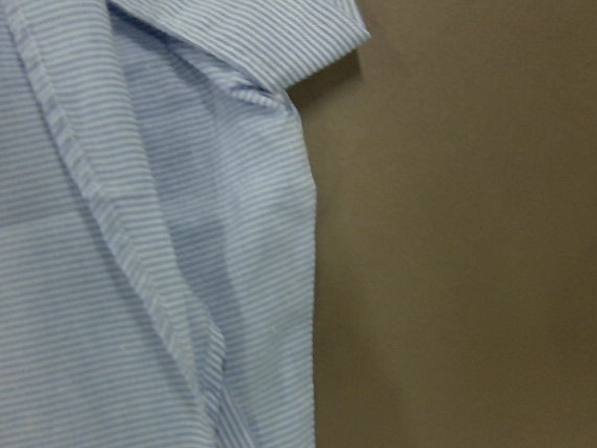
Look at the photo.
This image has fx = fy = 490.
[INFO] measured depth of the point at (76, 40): 7.1 in
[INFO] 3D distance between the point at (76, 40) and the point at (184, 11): 1.7 in
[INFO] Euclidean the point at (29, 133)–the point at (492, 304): 7.5 in
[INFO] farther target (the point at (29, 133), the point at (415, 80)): the point at (415, 80)
